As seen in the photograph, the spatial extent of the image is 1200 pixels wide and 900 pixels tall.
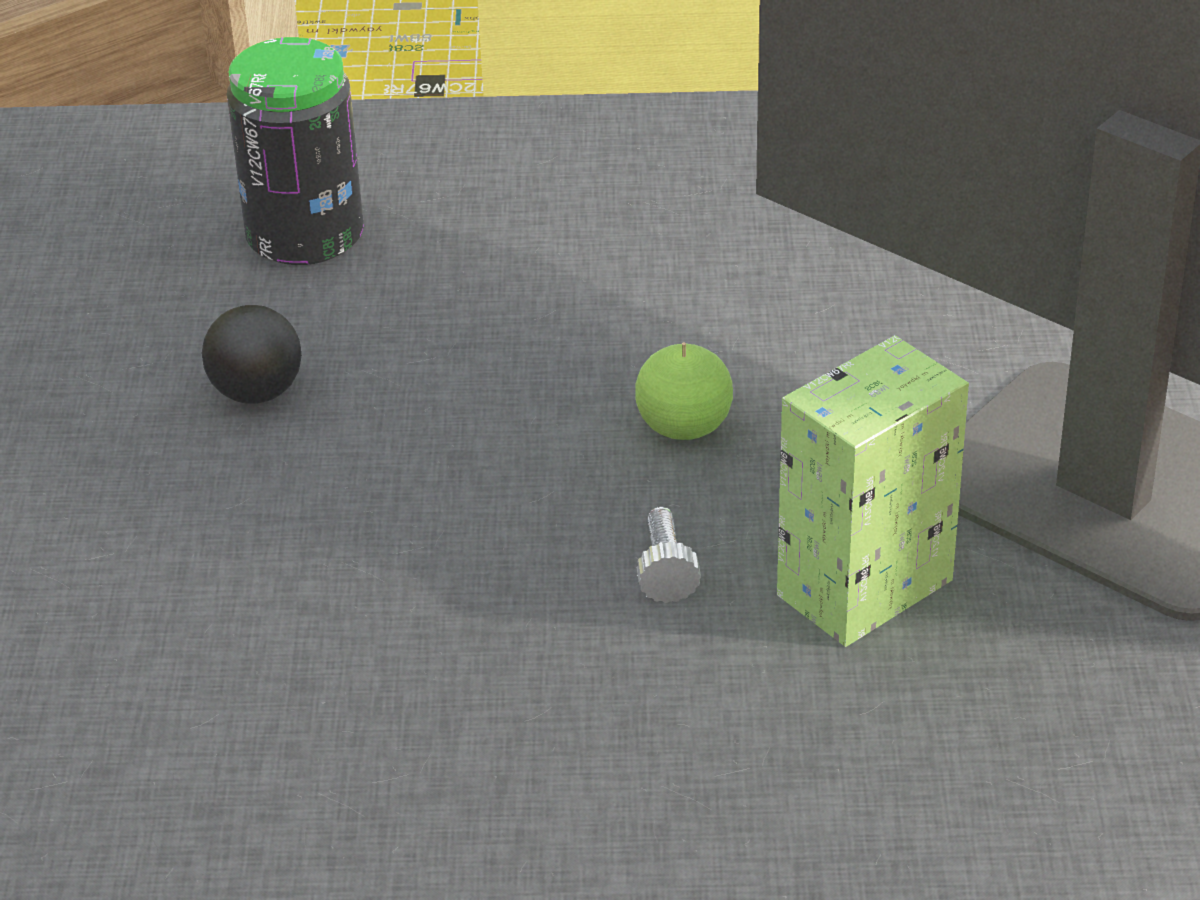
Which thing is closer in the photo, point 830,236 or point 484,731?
point 484,731

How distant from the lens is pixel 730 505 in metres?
1.701

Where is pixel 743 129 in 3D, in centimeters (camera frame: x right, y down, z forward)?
(11.1, -24.8, 204.2)

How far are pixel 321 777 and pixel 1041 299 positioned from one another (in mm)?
537

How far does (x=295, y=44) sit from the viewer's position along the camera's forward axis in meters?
1.874

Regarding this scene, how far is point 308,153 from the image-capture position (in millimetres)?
1852

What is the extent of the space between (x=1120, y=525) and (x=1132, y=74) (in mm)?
301

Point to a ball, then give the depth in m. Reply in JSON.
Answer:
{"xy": [251, 354], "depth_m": 1.748}

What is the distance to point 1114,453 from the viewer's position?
5.396ft

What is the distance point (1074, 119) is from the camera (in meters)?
1.563

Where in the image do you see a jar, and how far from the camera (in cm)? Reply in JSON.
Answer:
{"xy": [295, 150], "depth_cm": 184.7}

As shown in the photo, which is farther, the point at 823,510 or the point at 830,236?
the point at 830,236

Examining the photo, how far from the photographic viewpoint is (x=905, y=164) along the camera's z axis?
5.484 ft

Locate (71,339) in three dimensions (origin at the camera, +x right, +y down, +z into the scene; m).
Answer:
(-0.371, -0.078, 1.854)

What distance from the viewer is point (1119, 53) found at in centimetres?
151.6

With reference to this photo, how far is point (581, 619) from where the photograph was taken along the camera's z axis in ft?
5.321

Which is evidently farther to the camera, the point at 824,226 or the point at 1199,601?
the point at 824,226

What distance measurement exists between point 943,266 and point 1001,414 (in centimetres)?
11.8

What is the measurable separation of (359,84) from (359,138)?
1.584 m
